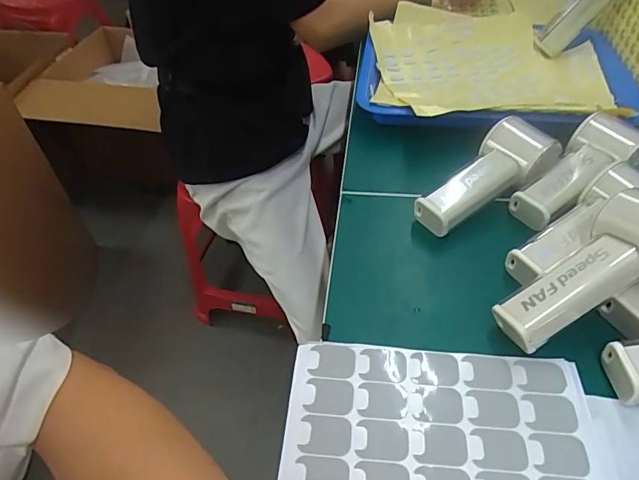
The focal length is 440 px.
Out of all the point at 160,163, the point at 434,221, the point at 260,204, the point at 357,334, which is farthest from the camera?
the point at 160,163

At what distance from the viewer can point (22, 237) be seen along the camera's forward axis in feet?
4.367

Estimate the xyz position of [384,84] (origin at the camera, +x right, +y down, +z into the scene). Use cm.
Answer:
(8.3, -19.8, 56.9)

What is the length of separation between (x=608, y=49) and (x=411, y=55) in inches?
10.58

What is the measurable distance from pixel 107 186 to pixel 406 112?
1.181 m

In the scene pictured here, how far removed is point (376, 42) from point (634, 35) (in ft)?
1.057

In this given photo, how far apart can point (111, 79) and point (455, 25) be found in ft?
3.758

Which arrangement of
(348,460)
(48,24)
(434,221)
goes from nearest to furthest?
(348,460)
(434,221)
(48,24)

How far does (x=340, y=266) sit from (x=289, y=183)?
46.4 centimetres

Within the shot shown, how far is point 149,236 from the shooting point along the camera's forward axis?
1.479 meters

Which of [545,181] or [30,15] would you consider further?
[30,15]

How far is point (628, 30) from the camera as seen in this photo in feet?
1.836

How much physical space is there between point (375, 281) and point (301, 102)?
0.574 meters

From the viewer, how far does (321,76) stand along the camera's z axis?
1159 millimetres

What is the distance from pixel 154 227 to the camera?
4.810ft

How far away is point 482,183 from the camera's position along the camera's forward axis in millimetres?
406

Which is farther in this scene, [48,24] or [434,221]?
[48,24]

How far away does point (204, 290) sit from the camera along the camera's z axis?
3.652ft

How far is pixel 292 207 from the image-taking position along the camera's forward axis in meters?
0.828

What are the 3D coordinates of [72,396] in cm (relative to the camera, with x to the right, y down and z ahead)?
(-14.8, 9.5, 27.1)

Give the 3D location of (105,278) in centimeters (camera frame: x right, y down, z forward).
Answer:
(-70.3, 13.0, 149.4)

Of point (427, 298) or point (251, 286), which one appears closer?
point (427, 298)

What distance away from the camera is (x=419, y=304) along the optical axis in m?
0.358
